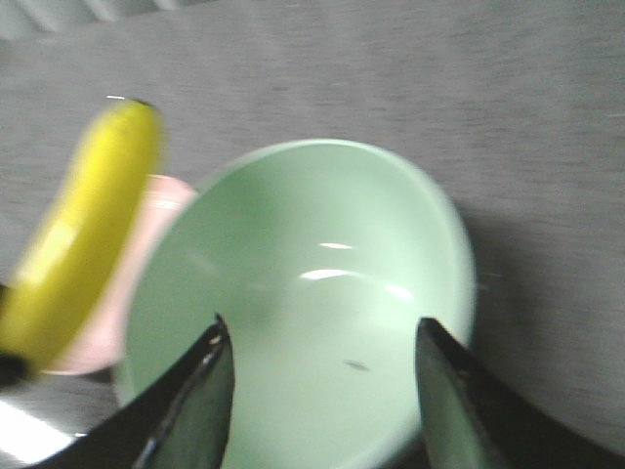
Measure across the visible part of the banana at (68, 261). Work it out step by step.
Physical span ≈ 14.5 cm
Edges: (18, 361), (148, 104)
Apparent span = √((148 - 18)² + (361 - 104)²) = 288 px
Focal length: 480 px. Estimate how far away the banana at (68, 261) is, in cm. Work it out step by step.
Distance from the camera = focal length × physical span / apparent span = 480 × 14.5 / 288 = 24.2 cm
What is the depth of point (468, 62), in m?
0.43
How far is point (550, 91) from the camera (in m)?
0.37
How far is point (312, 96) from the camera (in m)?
0.49
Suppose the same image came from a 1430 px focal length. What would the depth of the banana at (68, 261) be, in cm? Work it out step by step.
Distance from the camera = focal length × physical span / apparent span = 1430 × 14.5 / 288 = 72.0 cm
